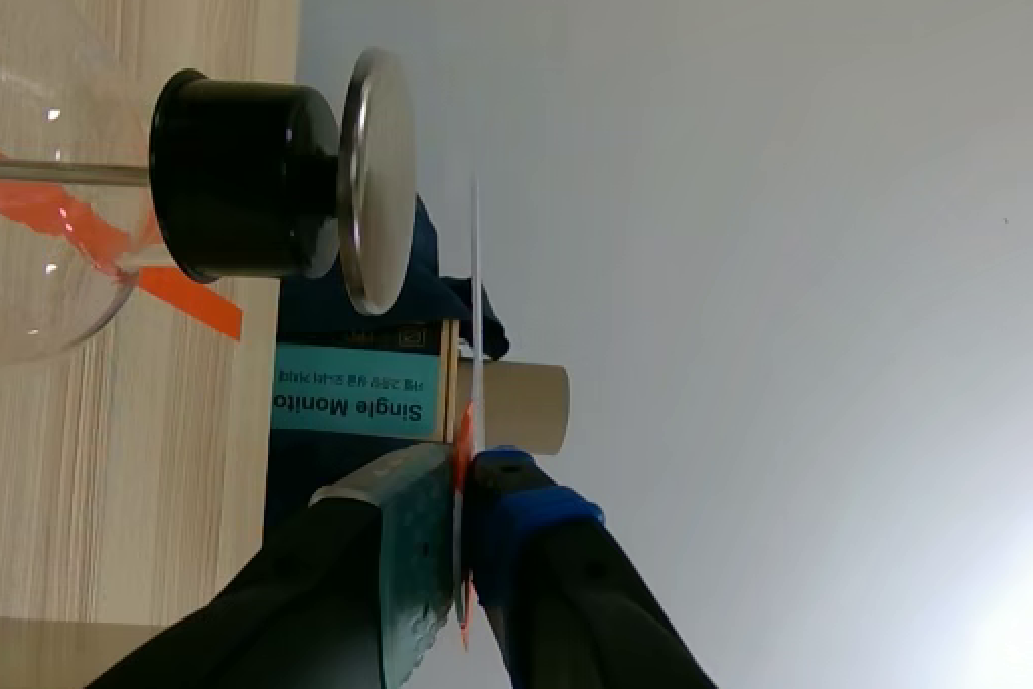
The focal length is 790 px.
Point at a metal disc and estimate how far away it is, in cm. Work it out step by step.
Pixel: (375, 154)
Opposite edges: (377, 51), (377, 313)
Span in pixels = 313 - 51 = 262 px
Actual span: about 4.6 cm
Distance = focal length * actual span / span in pixels = 790 * 4.6 / 262 = 13.9 cm
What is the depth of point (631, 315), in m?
1.124
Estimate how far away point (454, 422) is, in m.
0.614
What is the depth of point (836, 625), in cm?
149.2
